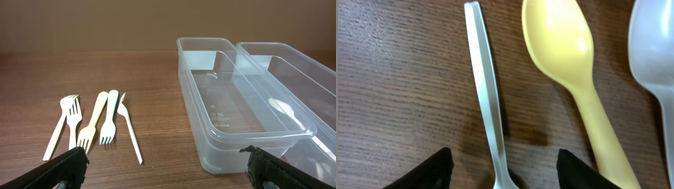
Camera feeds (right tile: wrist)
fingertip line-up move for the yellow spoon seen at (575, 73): 0.04 m right / 0.04 m up
